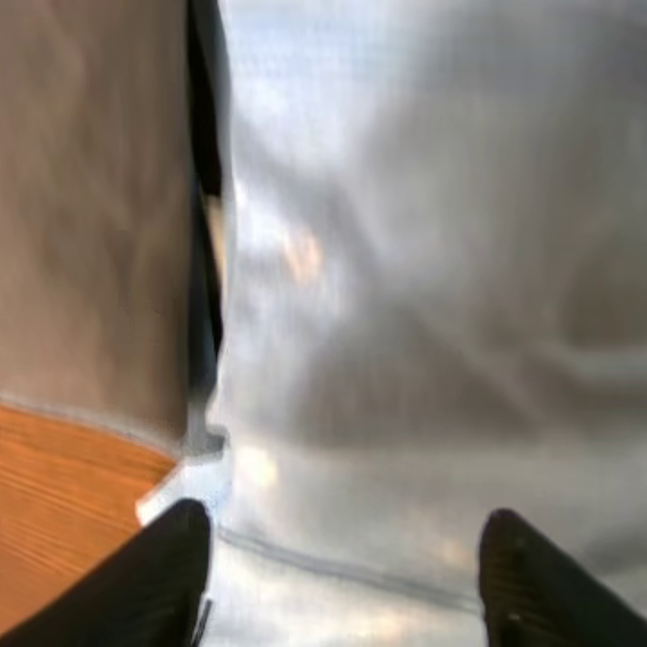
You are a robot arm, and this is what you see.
Fingertips to the gray garment located at (576, 297), what's the distance in cm?
The gray garment located at (576, 297) is 6.6 centimeters away.
